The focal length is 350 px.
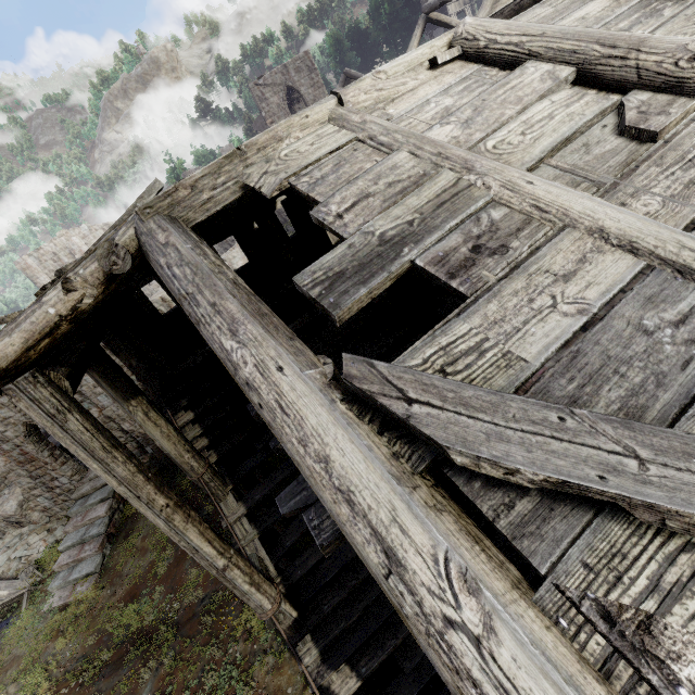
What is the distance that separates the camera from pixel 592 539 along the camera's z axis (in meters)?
1.56

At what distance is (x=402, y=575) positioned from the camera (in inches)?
62.6

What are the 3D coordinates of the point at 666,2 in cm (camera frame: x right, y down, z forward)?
(406, -439, 443)

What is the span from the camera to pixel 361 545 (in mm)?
1763

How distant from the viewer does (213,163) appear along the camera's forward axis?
3.71 meters

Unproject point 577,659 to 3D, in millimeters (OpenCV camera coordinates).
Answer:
(887, 1206, 1342)

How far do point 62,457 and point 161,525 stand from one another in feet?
57.4

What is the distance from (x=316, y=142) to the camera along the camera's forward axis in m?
3.90

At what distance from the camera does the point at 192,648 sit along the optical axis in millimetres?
10102

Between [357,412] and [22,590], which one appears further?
[22,590]

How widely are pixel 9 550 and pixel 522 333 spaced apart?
26265mm

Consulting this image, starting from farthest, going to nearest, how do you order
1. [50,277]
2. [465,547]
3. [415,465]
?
[50,277] → [415,465] → [465,547]

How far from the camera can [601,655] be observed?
1367 millimetres

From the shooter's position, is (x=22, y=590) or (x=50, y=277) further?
(x=50, y=277)

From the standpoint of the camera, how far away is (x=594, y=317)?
7.16 ft

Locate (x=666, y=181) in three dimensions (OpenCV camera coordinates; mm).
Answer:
(2472, -1284, 2695)

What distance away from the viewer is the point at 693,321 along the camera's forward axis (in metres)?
2.05

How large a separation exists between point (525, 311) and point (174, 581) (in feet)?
52.1

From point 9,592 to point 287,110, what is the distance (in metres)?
37.2

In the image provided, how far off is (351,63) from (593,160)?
222 feet

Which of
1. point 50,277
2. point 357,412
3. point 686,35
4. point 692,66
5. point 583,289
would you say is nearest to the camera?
point 357,412

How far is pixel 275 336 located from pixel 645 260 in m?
2.58
